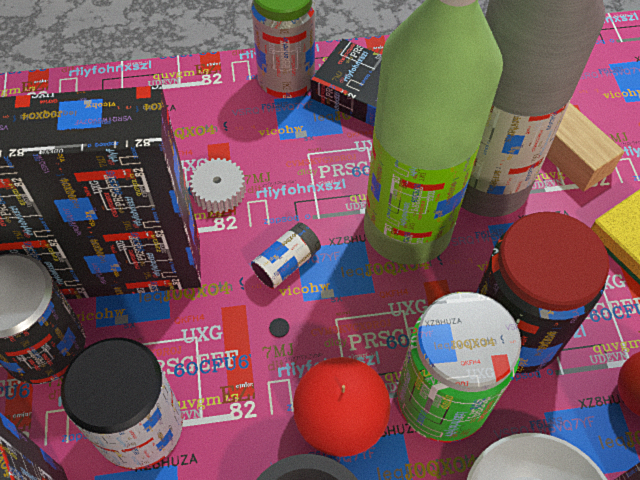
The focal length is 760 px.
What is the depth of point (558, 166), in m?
0.787
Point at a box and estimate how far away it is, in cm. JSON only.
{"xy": [97, 191], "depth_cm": 56.6}
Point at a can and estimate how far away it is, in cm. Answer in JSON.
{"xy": [35, 322], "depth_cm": 58.2}
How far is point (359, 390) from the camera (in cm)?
59.1
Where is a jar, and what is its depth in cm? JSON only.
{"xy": [546, 281], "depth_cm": 56.5}
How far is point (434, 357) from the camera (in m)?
0.537
